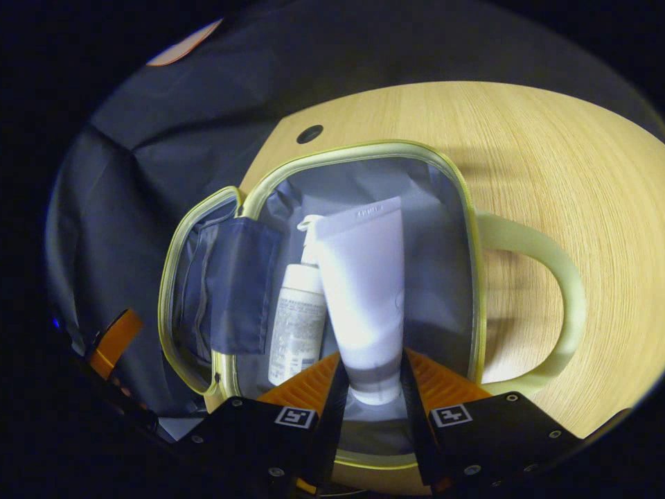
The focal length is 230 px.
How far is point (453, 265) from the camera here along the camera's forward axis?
0.505ft

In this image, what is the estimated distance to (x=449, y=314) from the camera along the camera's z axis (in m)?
0.145

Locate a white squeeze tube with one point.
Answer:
(365, 290)

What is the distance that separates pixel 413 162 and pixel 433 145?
12.0cm

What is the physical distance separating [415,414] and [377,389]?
47 mm

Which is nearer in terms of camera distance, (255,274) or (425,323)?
(425,323)

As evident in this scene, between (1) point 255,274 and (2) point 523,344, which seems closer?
(2) point 523,344

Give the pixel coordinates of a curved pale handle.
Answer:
(570, 304)

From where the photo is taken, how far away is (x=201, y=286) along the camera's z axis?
0.280 meters

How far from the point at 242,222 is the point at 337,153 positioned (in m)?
0.119

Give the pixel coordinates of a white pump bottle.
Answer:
[294, 315]

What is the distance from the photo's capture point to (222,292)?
7.57 inches

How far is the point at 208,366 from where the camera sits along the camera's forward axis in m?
0.242

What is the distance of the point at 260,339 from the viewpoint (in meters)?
0.200

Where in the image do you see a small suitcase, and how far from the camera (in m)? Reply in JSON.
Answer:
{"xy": [472, 229], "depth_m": 0.106}

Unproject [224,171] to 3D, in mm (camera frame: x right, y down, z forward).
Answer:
(-301, -237, 519)

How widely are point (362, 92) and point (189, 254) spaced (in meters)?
0.466

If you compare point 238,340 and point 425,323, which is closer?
point 425,323

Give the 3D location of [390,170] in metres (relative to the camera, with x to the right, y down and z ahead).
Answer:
(0.046, -0.075, 0.170)

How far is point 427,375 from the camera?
9.1cm

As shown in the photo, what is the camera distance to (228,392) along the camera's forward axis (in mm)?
157
